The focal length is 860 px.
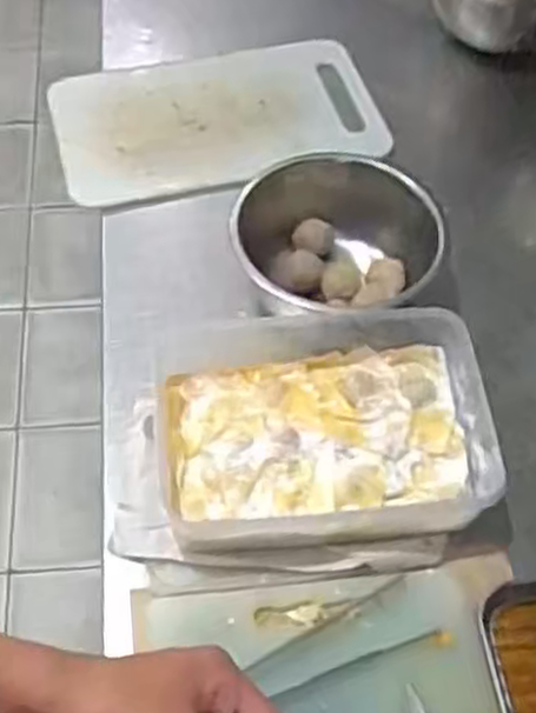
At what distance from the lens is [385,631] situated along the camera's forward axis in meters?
0.583

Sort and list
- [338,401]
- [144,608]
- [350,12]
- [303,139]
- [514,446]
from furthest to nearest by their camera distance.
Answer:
[350,12] → [303,139] → [514,446] → [338,401] → [144,608]

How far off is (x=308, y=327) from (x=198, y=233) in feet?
0.597

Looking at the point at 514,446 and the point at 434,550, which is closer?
the point at 434,550

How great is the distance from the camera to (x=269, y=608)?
1.958 feet

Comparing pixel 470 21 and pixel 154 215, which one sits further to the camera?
pixel 470 21

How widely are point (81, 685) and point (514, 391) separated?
1.637 ft

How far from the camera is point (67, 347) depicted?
5.758ft

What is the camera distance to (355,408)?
0.659 meters

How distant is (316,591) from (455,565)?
4.06 inches

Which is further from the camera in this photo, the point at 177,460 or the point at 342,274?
the point at 342,274

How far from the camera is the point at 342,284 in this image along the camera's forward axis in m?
0.749

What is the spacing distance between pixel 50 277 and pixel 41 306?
108 mm

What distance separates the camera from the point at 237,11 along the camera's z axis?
3.645ft

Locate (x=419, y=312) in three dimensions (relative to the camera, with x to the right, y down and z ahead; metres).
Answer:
(0.116, -0.033, 0.673)

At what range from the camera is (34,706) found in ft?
1.244

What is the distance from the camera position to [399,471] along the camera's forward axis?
0.640m

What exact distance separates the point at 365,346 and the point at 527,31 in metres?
0.448

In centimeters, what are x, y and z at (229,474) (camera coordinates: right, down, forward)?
(-2.8, 8.6, 61.6)

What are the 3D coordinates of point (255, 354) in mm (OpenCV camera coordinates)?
(-10, -1, 687)

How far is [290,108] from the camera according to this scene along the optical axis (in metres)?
0.913

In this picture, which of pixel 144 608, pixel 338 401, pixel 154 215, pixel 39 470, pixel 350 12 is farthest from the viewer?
pixel 39 470

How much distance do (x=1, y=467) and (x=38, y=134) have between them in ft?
2.808
